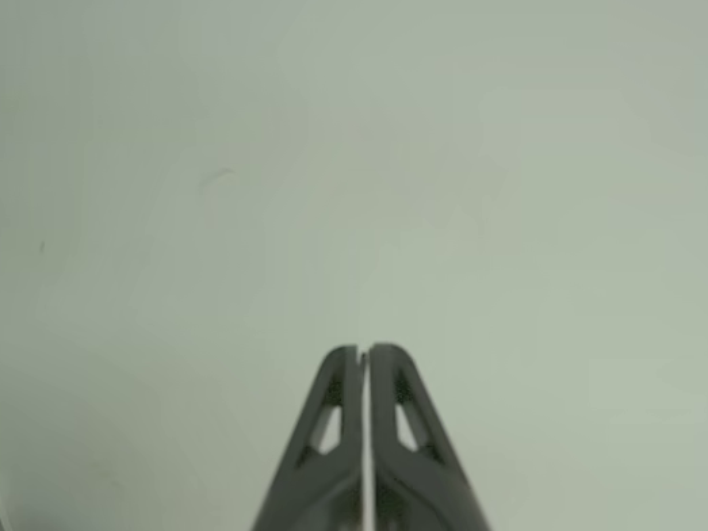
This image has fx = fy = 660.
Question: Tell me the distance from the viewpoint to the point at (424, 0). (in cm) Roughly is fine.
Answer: 53

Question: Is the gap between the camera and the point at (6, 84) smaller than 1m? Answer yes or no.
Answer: yes

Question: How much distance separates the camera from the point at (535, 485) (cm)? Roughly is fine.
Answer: 74

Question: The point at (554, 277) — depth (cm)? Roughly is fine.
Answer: 63

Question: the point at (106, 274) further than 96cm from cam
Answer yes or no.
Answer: no

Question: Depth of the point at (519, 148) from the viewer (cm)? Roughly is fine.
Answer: 58

